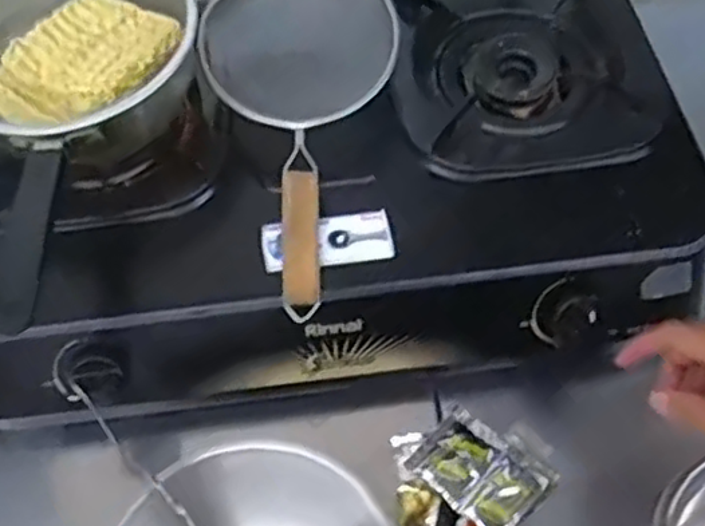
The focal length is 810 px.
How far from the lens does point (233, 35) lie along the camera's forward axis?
2.317 feet

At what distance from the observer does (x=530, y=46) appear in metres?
0.69

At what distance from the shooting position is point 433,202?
649 millimetres

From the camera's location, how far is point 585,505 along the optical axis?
665 millimetres

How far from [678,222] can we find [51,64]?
1.531 ft

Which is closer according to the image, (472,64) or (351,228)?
(351,228)

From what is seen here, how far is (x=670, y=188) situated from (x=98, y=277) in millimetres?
459

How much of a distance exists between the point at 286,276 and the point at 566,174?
0.22 meters

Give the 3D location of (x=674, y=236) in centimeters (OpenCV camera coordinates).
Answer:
(23.4, -2.0, 60.0)

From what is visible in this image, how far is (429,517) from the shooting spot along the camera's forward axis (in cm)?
59.0

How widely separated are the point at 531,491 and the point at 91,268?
0.39 meters

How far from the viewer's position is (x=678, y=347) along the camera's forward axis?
0.48 m

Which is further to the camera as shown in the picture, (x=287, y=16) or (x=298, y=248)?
(x=287, y=16)

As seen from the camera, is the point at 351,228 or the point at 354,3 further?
the point at 354,3

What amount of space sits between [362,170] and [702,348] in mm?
289

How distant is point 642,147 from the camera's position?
2.017 feet

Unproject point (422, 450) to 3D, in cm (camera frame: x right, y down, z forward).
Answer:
(5.3, 14.0, 61.3)

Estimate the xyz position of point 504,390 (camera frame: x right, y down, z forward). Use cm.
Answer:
(12.6, 10.5, 67.9)

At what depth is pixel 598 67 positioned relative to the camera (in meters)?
0.68

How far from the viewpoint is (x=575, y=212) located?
61.4cm

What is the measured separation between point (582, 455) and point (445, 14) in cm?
38.2
